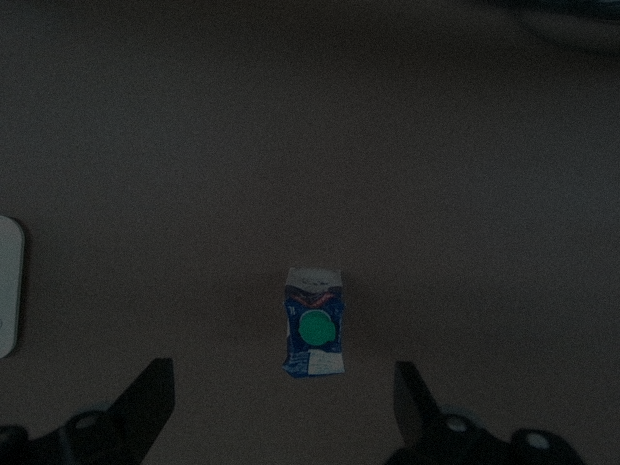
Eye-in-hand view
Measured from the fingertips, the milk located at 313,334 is 20 centimetres away.
